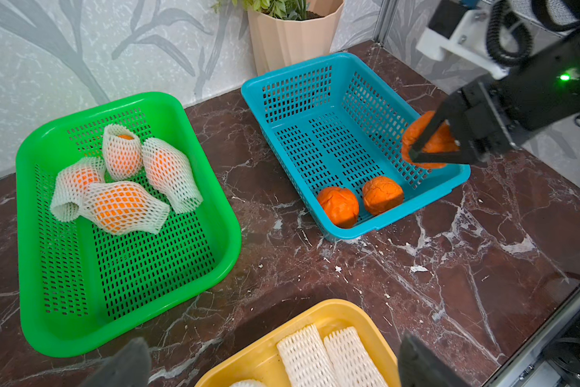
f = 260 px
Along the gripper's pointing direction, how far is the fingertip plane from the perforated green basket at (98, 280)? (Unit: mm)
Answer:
The perforated green basket at (98, 280) is 253 mm ahead.
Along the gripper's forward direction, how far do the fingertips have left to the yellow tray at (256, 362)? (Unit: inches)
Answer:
That'd be 6.3 in.
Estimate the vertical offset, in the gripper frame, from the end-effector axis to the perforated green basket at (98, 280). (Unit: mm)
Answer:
The up/down offset of the perforated green basket at (98, 280) from the tool axis, in the end effector's frame, is 200 mm down.
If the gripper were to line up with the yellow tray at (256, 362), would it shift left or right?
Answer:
left
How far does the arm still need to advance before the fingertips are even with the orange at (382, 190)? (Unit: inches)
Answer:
About 13.1 in, forward only.
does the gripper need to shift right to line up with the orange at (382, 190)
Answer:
Yep
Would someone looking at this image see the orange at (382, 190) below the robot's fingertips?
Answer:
Nope.
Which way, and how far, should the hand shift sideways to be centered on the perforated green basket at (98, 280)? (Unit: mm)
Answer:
Roughly 272 mm left for the perforated green basket at (98, 280).
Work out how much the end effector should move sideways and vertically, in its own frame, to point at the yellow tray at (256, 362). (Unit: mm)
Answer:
The in-plane displacement from the gripper axis to the yellow tray at (256, 362) amounts to 20 mm left and 248 mm down.
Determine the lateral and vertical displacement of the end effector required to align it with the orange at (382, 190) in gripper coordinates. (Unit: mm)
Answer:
Aligning the claw with the orange at (382, 190) in the gripper's own frame takes 182 mm right and 93 mm down.
